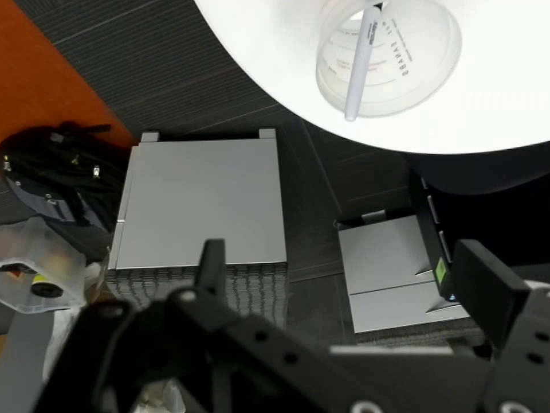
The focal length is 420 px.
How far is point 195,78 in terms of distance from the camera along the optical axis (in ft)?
4.126

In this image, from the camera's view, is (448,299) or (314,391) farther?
(448,299)

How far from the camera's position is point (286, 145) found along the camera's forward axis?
1.486m

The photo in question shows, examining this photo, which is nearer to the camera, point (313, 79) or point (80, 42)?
point (313, 79)

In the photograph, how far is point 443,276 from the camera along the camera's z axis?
1.355 m

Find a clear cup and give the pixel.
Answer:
(426, 69)

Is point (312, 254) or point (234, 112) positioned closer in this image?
point (234, 112)

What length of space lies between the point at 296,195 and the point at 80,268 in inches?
43.28

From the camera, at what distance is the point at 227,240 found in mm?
1117

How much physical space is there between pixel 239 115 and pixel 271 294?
0.593 meters

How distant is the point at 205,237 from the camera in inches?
44.25

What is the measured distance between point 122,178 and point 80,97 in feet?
0.909

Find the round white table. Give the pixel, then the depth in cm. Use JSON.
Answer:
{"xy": [530, 69], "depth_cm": 42.3}

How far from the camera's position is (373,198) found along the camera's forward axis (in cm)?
174.8

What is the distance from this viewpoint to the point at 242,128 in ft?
4.653

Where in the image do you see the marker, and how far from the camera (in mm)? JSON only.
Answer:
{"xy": [364, 63], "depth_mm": 297}

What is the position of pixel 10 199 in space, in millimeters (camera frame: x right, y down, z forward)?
(-1060, -26, 1643)

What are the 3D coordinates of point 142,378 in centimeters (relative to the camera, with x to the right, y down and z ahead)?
(-3.6, 4.6, 11.2)

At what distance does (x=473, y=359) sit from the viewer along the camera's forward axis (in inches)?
3.78

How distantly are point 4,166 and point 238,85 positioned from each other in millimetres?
791
